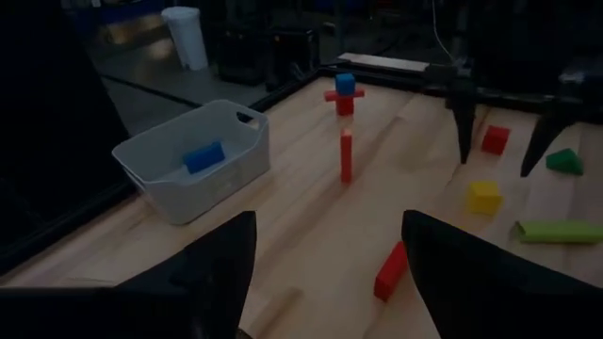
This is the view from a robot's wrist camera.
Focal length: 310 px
[request] Shifting the yellow cube seen at (484, 199) which way, left or right in the camera view, would widen the horizontal gap between it and the blue block seen at (205, 156)?
[reply] right
[request] To swap the blue block seen at (205, 156) and the yellow cube seen at (484, 199), which way should someone at the camera slide the yellow cube seen at (484, 199), right or left?
[reply] left
